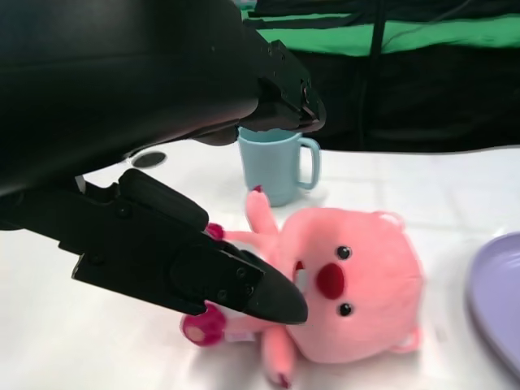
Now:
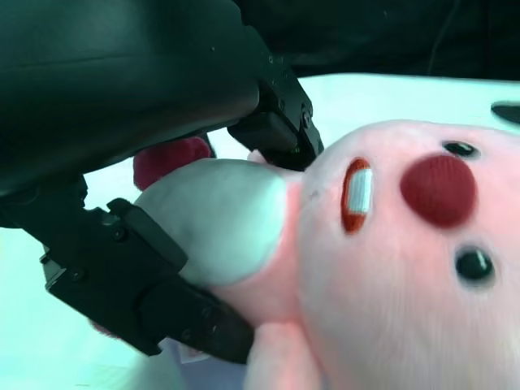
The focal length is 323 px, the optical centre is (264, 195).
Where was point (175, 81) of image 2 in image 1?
on the gripper
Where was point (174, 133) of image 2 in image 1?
on the gripper
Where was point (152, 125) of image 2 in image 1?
on the gripper
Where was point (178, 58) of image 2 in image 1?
on the gripper
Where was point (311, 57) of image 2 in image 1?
[439, 132]
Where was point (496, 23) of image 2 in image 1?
out of view
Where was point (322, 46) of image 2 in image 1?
[450, 122]
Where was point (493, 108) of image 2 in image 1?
out of view
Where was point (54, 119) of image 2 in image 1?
on the gripper
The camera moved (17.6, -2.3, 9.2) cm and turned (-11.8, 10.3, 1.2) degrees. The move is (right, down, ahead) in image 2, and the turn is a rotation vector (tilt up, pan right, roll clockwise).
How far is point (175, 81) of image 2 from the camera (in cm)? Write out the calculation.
In image 1: it moves with the camera, so can't triangulate
Depth ~ 6.7 cm
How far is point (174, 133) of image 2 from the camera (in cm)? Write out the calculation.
In image 1: it moves with the camera, so can't triangulate
Depth ~ 7.2 cm
